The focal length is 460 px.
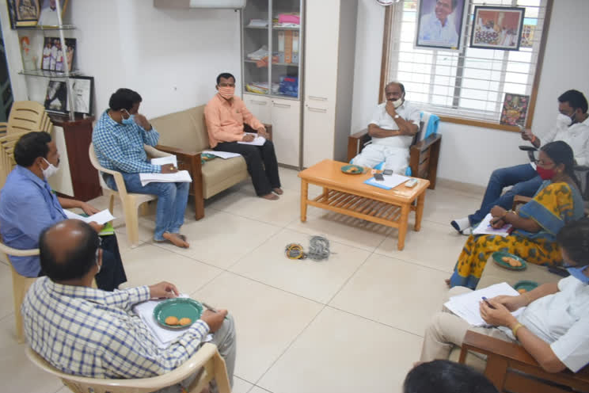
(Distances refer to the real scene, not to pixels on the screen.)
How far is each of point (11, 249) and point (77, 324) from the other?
114 cm

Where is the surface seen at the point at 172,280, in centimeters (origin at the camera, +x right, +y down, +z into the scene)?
(-86, 58, 322)

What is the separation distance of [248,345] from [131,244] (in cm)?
154

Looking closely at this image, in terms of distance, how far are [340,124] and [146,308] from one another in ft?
11.8

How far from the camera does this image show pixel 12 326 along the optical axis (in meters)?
2.73

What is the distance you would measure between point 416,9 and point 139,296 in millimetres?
3994

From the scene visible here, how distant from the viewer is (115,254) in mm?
2921

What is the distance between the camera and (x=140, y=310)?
1919 mm

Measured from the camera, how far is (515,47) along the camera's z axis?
427 centimetres

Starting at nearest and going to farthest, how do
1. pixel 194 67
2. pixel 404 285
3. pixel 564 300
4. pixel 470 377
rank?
1. pixel 470 377
2. pixel 564 300
3. pixel 404 285
4. pixel 194 67

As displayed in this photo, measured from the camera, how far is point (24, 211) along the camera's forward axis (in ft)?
7.68

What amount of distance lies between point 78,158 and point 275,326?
2.60m

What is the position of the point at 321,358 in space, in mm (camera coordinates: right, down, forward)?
(151, 894, 2534)

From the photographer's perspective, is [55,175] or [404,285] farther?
[55,175]

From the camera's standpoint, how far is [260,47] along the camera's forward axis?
5.47 metres

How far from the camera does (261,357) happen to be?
2.53 m

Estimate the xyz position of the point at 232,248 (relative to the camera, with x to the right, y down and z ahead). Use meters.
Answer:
(-0.49, 0.41, 3.65)

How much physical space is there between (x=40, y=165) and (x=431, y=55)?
12.4 ft

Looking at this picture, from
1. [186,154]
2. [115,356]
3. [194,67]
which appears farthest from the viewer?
[194,67]

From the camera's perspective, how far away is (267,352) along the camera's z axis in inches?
101

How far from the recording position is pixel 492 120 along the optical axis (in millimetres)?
4629

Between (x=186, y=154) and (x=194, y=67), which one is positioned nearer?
(x=186, y=154)

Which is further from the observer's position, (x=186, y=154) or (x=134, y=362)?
(x=186, y=154)
